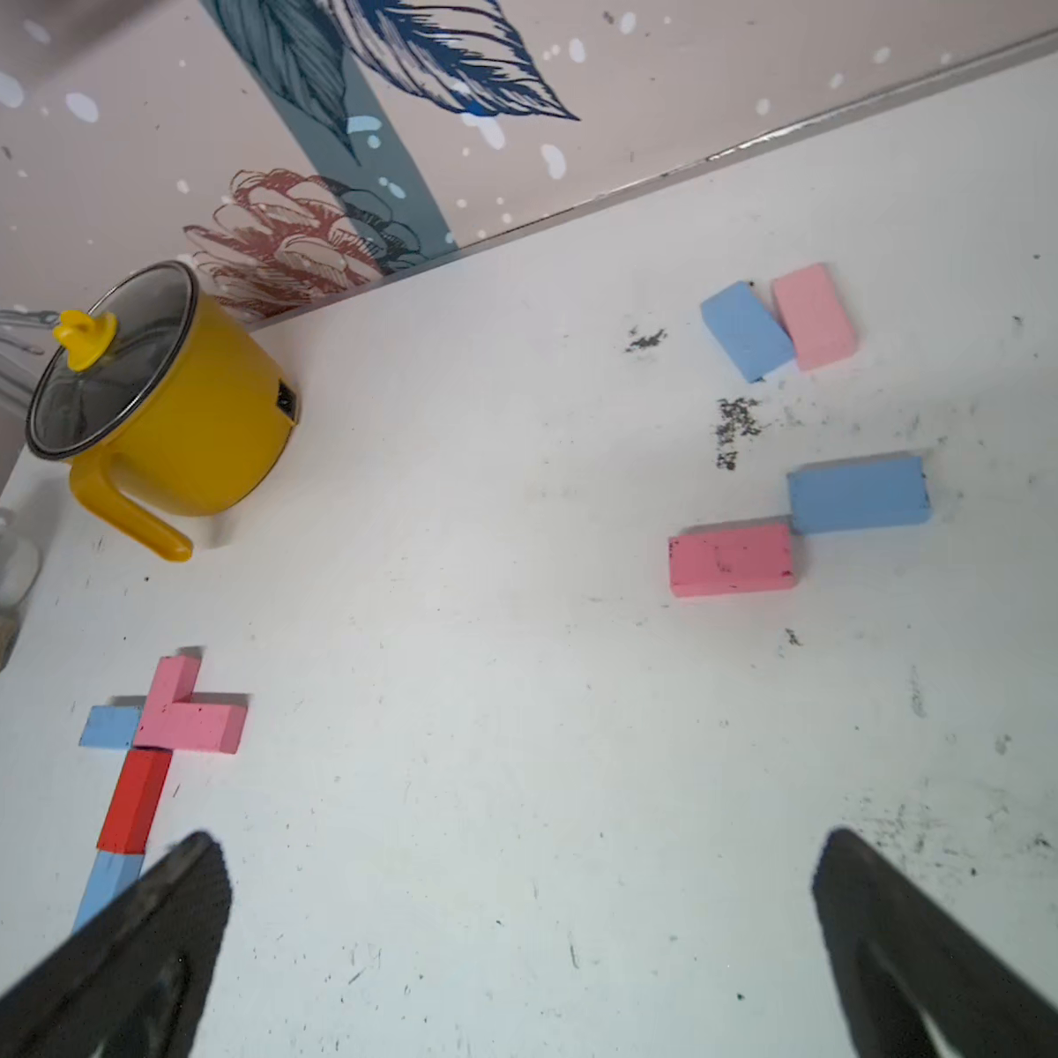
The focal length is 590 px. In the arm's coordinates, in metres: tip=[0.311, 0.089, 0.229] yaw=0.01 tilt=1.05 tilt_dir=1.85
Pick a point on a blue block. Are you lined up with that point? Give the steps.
Blue block: at (858, 493)
Where the gripper would land, going straight down: (721, 886)
Offset right in the picture ≈ 0.094 m
Offset up in the picture ≈ 0.159 m
Picture right, in the arm's axes = (cos(yaw), sin(yaw)) = (cos(0.01), sin(0.01)) = (1.000, 0.010)
Picture up, in the arm's axes = (-sin(yaw), cos(yaw)) = (-0.010, 1.000)
Move = offset right × picture right + offset up × picture up = 0.094 × (1.000, 0.010) + 0.159 × (-0.010, 1.000) = (0.092, 0.160) m
New position = tip + move = (0.311, 0.089) + (0.092, 0.160) = (0.403, 0.249) m
Length of the move = √(0.092² + 0.160²) = 0.185 m
Lined up (within 0.02 m)? 0.185 ≥ 0.02, so no
